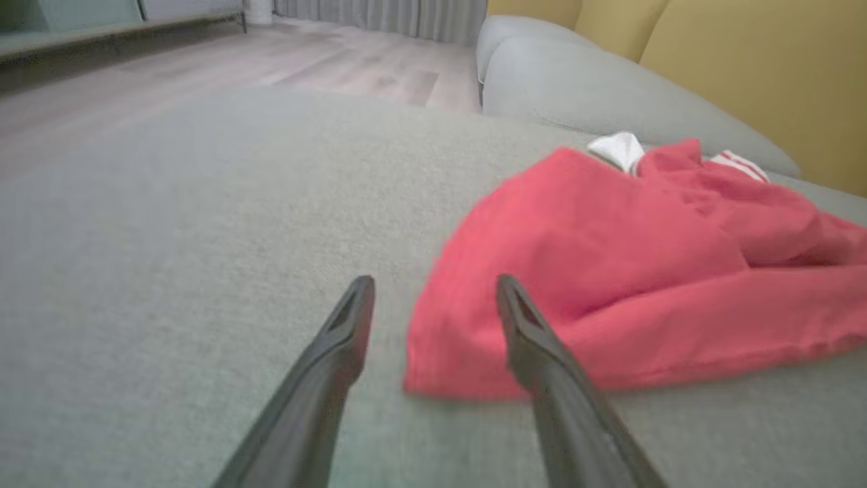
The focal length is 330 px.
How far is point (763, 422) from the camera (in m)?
0.139
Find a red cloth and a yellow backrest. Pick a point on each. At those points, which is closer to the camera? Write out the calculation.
Red cloth: at (691, 273), depth ≈ 15.4 cm
Yellow backrest: at (769, 55), depth ≈ 74.2 cm
Compare the depths: 15.4 < 74.2
Answer: red cloth
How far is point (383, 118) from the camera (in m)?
0.327
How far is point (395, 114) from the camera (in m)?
0.341
